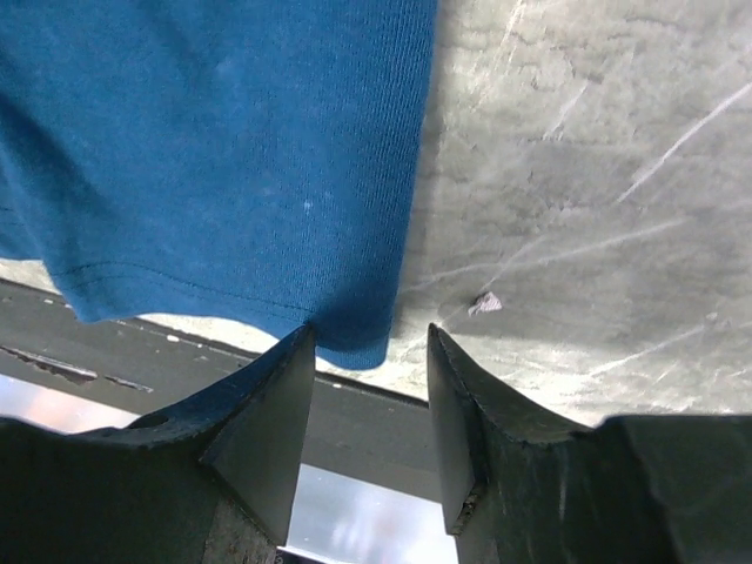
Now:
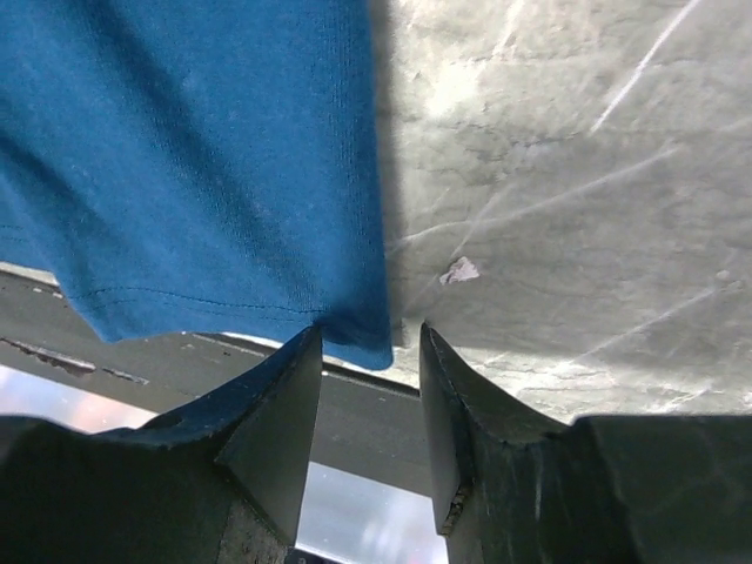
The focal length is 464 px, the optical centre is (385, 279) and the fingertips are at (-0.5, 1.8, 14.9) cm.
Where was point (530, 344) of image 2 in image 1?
[538, 366]
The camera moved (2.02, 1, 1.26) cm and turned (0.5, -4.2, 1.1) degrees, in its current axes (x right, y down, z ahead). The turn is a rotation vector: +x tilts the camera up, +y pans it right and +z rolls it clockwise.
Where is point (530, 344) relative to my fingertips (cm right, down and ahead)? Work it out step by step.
In image 1: (538, 366)
Lens distortion: small
Without the rotation = (538, 366) rotated by (-0.5, 4.2, -1.1) degrees = (579, 369)
Disparity in x = 579 - 530 = 49 px
Pixels from centre = 579 - 385 = 194 px
Depth = (focal length * move right - pixels from centre * move ahead) / disparity = (464 * 2.02 - 194 * 1.26) / 49 = (937.28 - 244.44) / 49 = 692.84 / 49 = 14.1 cm
Right of the camera = (x - centre x) * depth / focal length = (530 - 385) * 14.1 / 464 = 4.4 cm
Down from the camera = (y - centre y) * depth / focal length = (344 - 279) * 14.1 / 464 = 2.0 cm
Offset = (right, down, depth) - fingertips = (4.4, 2.0, 14.1) - (-0.5, 1.8, 14.9) = (4.9, 0.2, -0.8) cm
Would closing now pinch that exact spot? maybe
